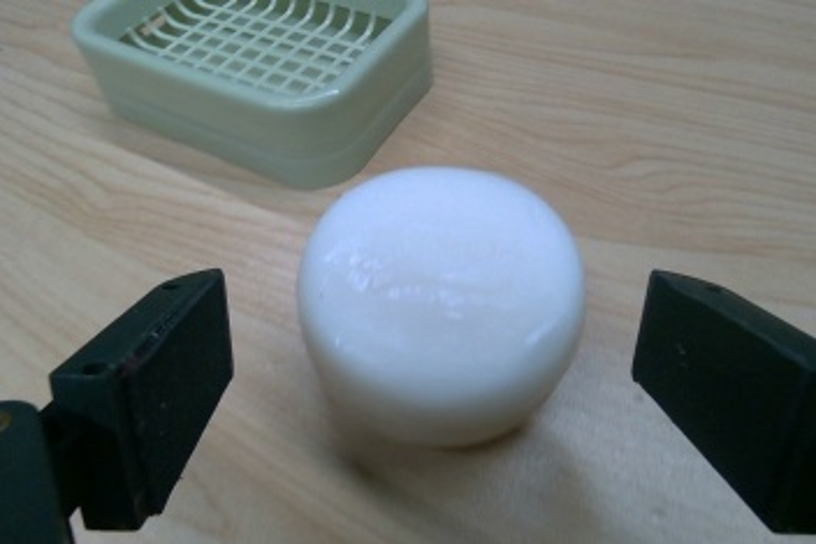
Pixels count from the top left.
Q1. Would you say the round white soap bar at (441, 285) is wider than 0.043 metres? Format: JSON
A1. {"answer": true}

Q2. Which has more distance from the camera: the pale green soap dish at (297, 68) or the round white soap bar at (441, 285)? Format: JSON
A2. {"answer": "pale green soap dish"}

